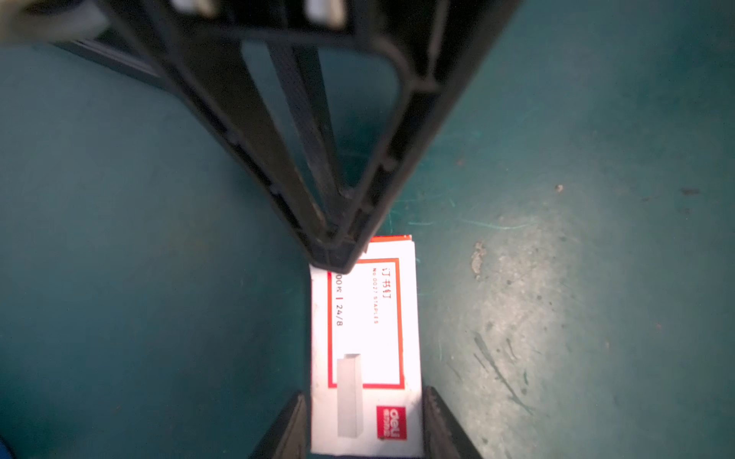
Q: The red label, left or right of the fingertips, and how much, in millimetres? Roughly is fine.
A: right by 11mm
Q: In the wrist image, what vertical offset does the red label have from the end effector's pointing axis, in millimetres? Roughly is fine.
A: down by 3mm
